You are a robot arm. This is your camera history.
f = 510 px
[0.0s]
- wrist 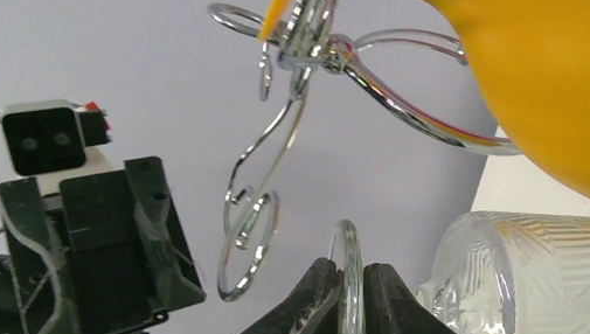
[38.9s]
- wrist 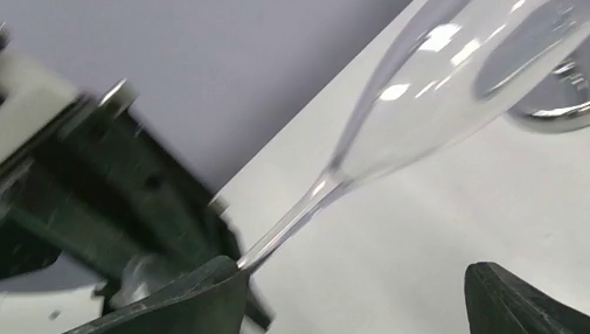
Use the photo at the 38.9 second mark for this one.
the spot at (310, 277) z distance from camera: 56 cm
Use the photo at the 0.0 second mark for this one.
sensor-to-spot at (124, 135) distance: 64 cm
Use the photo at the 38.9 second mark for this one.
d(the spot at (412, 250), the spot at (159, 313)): 42 cm
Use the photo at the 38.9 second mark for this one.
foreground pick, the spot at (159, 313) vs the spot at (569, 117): the spot at (159, 313)
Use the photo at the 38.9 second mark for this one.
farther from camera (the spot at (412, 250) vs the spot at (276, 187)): the spot at (276, 187)
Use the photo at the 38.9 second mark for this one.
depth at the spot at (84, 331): 9 cm
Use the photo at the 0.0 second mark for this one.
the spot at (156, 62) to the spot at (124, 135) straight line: 9 cm
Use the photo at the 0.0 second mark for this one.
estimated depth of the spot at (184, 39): 63 cm
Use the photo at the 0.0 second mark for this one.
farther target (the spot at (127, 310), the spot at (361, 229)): the spot at (361, 229)
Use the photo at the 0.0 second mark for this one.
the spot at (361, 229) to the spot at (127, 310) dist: 45 cm
